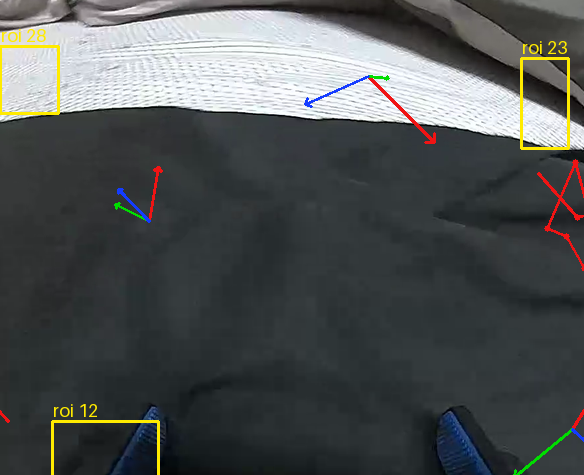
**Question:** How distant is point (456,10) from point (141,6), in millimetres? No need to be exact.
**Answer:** 443

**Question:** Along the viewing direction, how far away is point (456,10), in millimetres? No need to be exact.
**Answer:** 365

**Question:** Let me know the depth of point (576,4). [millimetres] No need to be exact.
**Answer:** 314

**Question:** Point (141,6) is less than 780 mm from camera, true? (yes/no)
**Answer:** Yes.

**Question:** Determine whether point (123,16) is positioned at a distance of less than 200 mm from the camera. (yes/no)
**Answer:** No.

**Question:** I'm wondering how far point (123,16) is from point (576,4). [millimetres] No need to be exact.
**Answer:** 605

